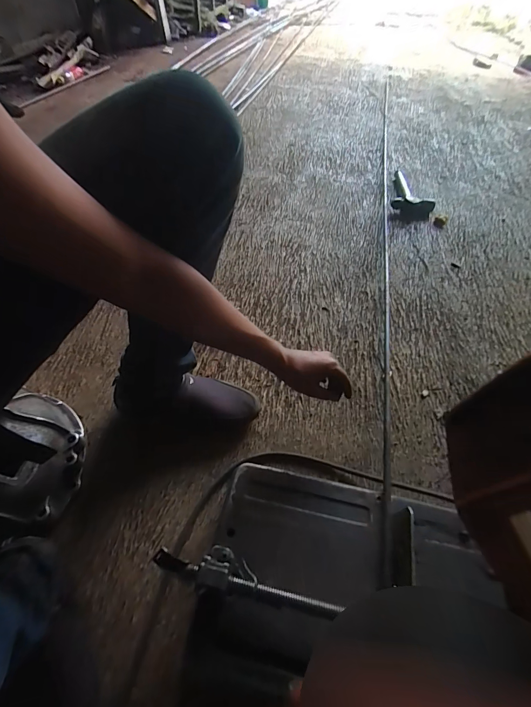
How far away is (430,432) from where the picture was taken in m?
0.65

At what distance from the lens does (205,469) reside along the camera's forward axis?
588 mm

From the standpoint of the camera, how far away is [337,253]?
98.8cm

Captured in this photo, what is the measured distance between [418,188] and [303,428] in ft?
3.60

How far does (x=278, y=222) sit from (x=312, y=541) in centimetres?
93.6

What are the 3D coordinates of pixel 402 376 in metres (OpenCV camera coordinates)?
(0.304, 0.052, 0.728)

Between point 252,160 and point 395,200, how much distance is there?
61.1 cm

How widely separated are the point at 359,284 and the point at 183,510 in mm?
705

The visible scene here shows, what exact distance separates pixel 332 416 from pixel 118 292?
1.564 feet

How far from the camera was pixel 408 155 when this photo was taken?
4.659ft

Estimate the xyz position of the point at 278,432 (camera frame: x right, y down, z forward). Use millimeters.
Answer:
(25, 154, 635)

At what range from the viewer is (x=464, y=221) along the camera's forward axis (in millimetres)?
1126

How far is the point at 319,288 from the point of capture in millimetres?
899

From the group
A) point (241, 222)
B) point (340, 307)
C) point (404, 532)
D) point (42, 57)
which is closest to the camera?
point (404, 532)

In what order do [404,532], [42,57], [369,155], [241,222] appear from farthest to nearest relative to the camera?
[42,57], [369,155], [241,222], [404,532]

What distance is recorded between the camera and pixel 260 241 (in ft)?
3.34

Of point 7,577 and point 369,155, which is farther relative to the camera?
point 369,155

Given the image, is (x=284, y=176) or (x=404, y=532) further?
(x=284, y=176)

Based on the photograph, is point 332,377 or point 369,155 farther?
point 369,155

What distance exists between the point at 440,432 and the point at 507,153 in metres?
1.56

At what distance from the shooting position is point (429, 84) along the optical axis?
6.861 ft

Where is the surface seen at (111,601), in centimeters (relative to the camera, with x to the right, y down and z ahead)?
(-22.1, 35.6, 46.9)

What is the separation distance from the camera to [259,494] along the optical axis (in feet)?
1.65
